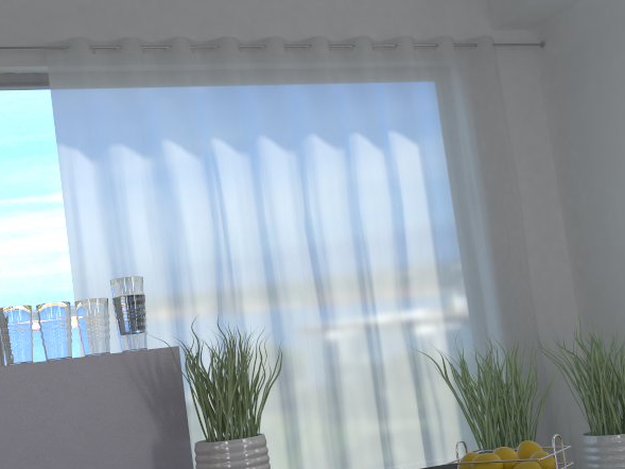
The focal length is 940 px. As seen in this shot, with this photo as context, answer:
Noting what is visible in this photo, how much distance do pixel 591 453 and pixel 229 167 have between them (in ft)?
8.34

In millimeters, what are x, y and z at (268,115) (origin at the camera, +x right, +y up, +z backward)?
(-252, 680, -5436)

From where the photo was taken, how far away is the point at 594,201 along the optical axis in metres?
5.90

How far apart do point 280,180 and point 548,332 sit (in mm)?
1980

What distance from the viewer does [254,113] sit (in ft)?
17.8

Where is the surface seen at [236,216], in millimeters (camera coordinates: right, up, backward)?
(-426, 97, -5236)

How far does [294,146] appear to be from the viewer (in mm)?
5410

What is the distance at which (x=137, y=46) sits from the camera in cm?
516

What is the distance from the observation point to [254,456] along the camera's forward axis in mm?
1808

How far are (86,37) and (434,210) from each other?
2239 millimetres

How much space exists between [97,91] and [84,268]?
0.96 metres

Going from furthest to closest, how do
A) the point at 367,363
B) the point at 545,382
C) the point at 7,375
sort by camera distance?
the point at 545,382 > the point at 367,363 > the point at 7,375

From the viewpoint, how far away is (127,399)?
1.90m

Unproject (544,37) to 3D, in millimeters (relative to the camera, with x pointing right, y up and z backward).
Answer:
(1471, 1247, -6248)

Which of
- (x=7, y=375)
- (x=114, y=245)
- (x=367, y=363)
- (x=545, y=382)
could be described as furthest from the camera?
(x=545, y=382)

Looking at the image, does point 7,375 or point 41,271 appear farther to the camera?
point 41,271

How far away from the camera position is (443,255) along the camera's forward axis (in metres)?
5.69

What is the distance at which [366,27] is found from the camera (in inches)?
231

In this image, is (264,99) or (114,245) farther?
(264,99)

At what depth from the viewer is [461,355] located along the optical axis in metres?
5.12

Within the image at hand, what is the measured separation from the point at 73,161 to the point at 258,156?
3.45 feet

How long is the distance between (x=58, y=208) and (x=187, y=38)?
1.19m

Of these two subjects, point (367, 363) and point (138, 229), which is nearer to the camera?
point (138, 229)
